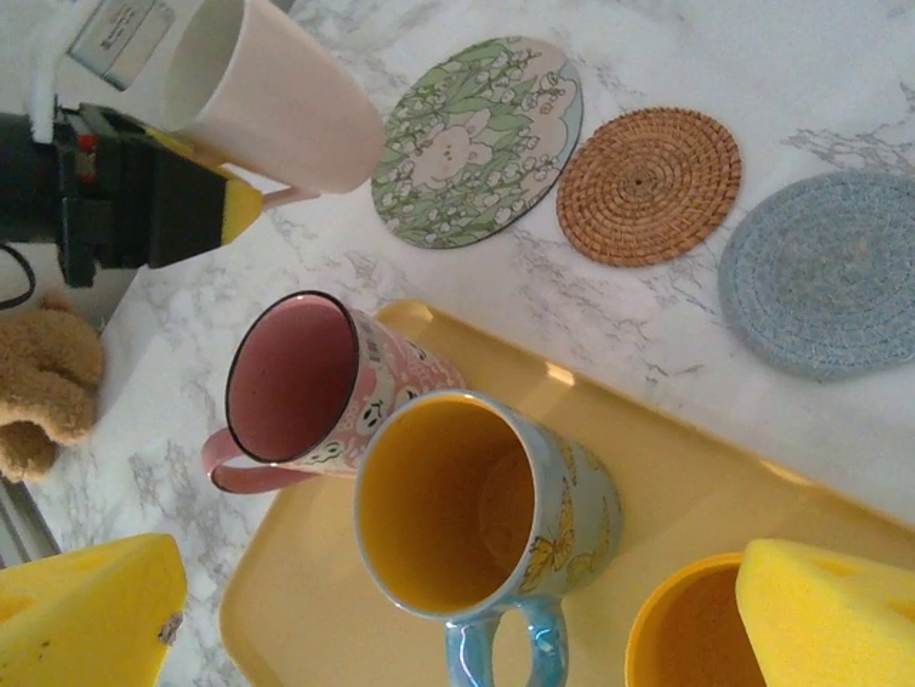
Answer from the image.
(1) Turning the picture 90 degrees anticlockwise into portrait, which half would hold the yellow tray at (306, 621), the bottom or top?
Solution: bottom
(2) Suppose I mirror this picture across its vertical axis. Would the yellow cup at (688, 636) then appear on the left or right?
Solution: left
